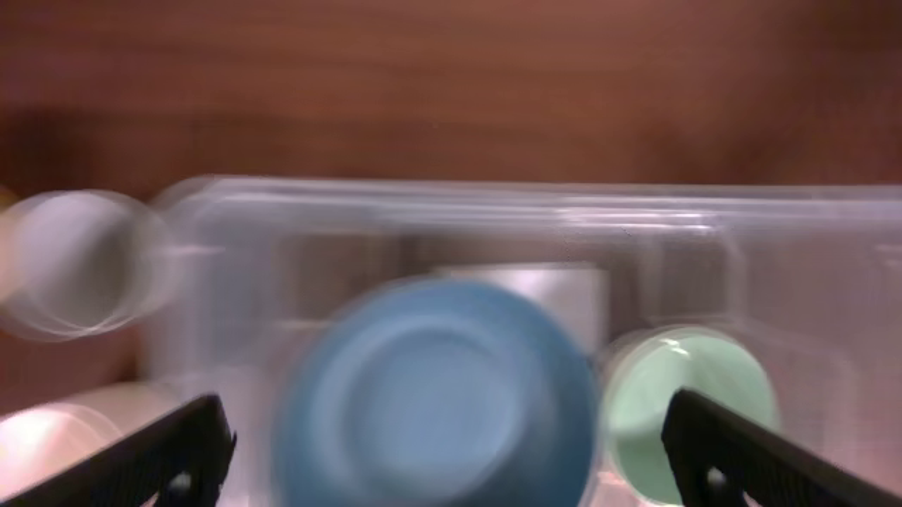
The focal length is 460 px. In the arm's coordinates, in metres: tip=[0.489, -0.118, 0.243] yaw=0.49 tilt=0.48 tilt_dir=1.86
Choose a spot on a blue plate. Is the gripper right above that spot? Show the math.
Blue plate: pixel (437, 413)
Spot straight below the gripper: (417, 311)
Offset right in the image ~ 0.016 m
Offset up in the image ~ -0.076 m
Image right, in the arm's axes = (cos(yaw), sin(yaw)) = (cos(0.49), sin(0.49)) = (0.882, 0.471)
Image up, in the arm's axes = (-sin(yaw), cos(yaw)) = (-0.471, 0.882)
Move = offset right * image right + offset up * image up = 0.016 * (0.882, 0.471) + (-0.076) * (-0.471, 0.882) = (0.050, -0.059) m
New position = tip + move = (0.489, -0.118) + (0.050, -0.059) = (0.539, -0.177) m
Distance to move = sqrt(0.050**2 + (-0.059)**2) = 0.077 m
Lined up (within 0.02 m)? 0.077 >= 0.02, so no
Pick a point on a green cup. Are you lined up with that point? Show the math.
Green cup: pixel (681, 358)
Spot straight below the gripper: (417, 311)
Offset right in the image ~ 0.199 m
Offset up in the image ~ -0.039 m
Image right, in the arm's axes = (cos(yaw), sin(yaw)) = (cos(0.49), sin(0.49)) = (0.882, 0.471)
Image up, in the arm's axes = (-sin(yaw), cos(yaw)) = (-0.471, 0.882)
Move = offset right * image right + offset up * image up = 0.199 * (0.882, 0.471) + (-0.039) * (-0.471, 0.882) = (0.194, 0.059) m
New position = tip + move = (0.489, -0.118) + (0.194, 0.059) = (0.683, -0.059) m
Distance to move = sqrt(0.194**2 + 0.059**2) = 0.203 m
Lined up (within 0.02 m)? 0.203 >= 0.02, so no
